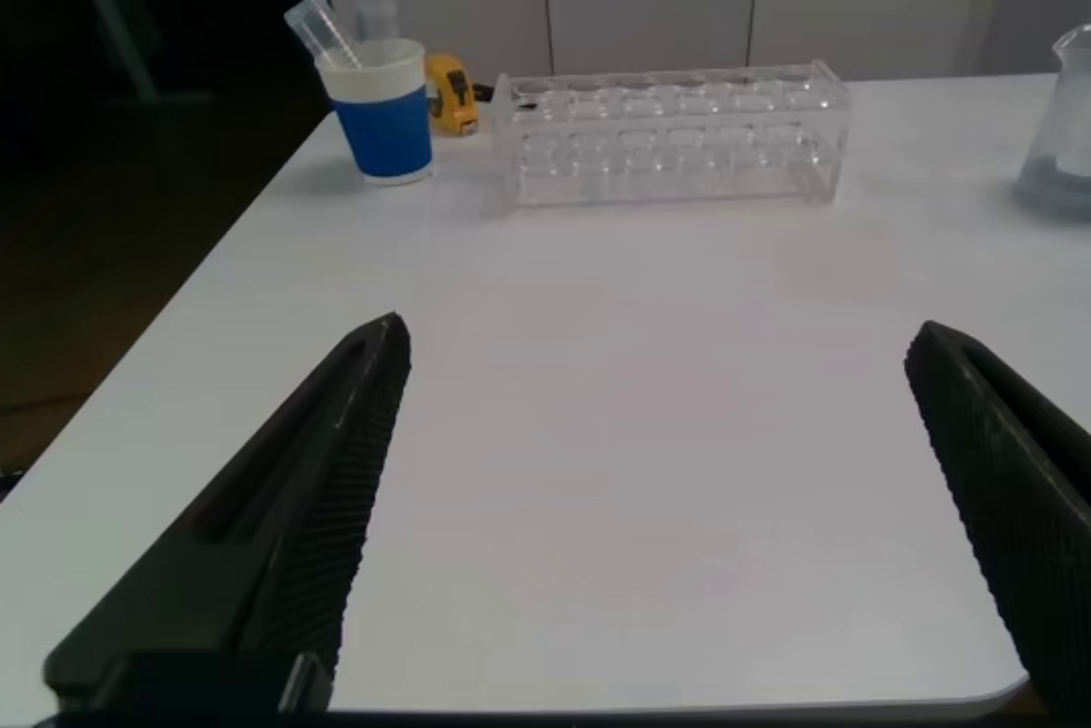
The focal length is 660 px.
Q1. Actual length of the blue cup located at (376, 92), please. (in inches) Just the number.
A1. 4.0

Q2. How far should the jaws open to grab the blue cup located at (376, 92) (inches)? Just the number.
A2. 2.5

